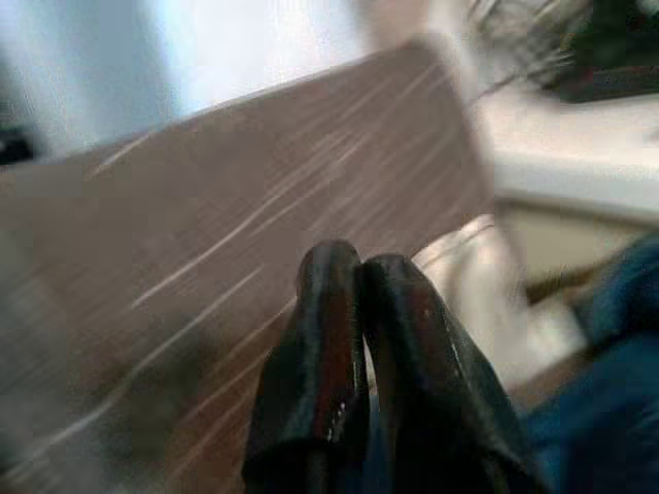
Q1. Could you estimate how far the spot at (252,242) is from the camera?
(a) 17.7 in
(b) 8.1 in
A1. b

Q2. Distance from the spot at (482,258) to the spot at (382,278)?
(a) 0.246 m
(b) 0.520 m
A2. a

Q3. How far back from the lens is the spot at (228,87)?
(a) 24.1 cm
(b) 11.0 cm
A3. a

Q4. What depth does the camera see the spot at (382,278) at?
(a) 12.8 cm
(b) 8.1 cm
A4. b

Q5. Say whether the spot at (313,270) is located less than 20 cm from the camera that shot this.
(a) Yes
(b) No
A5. a

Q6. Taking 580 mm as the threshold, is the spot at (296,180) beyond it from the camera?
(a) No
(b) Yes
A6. a

